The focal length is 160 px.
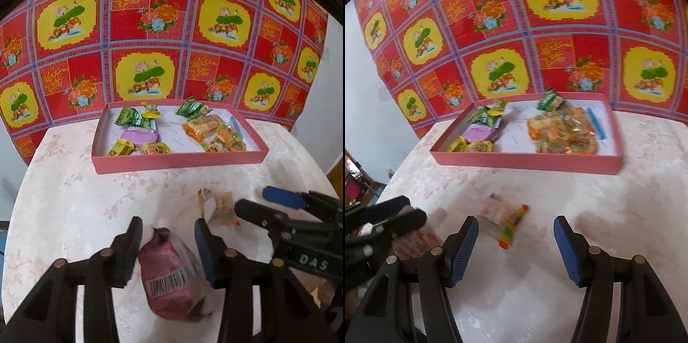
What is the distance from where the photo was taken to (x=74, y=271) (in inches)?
2.33

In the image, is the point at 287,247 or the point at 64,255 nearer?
the point at 287,247

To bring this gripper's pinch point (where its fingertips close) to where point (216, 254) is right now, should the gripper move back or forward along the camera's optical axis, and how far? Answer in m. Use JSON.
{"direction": "back", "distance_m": 0.054}

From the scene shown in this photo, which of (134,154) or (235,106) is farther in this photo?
(235,106)

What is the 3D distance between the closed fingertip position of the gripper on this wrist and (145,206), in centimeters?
6.5

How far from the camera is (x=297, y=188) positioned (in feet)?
0.77

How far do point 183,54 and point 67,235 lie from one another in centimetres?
34.9

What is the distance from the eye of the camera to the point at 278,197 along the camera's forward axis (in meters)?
0.16

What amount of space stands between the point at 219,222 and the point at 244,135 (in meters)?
0.21

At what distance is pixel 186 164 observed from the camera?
0.752 feet

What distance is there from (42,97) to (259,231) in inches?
17.71

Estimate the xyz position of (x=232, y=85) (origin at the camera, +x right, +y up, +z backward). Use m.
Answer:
(0.142, 0.202, -0.319)

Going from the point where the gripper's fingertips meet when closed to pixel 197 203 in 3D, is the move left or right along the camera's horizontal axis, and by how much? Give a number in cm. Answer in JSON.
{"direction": "right", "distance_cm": 3.6}

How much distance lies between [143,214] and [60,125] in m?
0.28

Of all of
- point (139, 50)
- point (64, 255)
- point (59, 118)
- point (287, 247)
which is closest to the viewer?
point (287, 247)

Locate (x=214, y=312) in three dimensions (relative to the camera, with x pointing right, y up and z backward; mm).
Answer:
(45, -140, -111)

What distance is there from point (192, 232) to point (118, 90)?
288mm

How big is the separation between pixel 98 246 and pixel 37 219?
0.319 ft

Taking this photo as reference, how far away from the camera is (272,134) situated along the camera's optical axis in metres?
0.34

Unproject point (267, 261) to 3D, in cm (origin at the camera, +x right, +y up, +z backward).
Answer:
(11.8, -10.8, -14.9)

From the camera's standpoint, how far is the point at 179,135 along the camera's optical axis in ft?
0.94

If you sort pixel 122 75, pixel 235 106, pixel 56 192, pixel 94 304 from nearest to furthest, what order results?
pixel 94 304 < pixel 56 192 < pixel 122 75 < pixel 235 106

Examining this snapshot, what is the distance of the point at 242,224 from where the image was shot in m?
0.18

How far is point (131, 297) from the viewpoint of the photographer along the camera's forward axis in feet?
0.38

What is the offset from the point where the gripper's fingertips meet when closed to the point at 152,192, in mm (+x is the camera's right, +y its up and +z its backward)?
(-22, 15, -72)

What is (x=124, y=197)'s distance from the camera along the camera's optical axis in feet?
0.63

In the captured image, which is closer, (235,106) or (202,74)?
(202,74)
